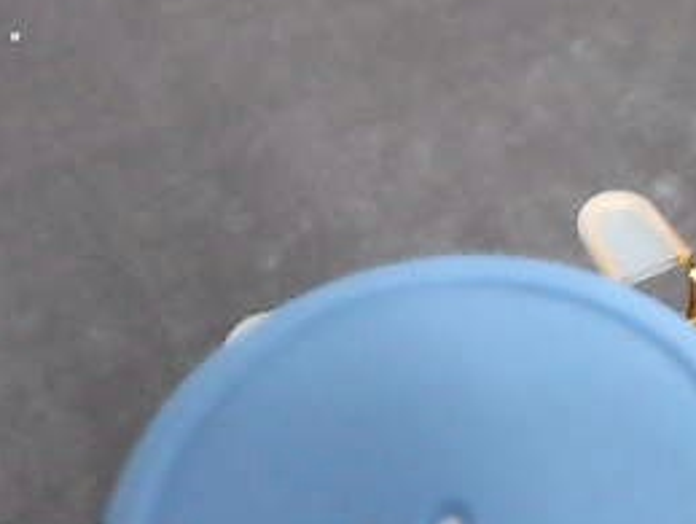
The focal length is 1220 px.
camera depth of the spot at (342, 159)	498 millimetres
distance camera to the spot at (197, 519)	101 millimetres
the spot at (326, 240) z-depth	472 millimetres
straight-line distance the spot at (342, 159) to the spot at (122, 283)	100 millimetres
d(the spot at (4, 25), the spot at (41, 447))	228 millimetres
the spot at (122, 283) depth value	469 millimetres
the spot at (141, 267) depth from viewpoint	473 millimetres
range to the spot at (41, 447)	427 millimetres
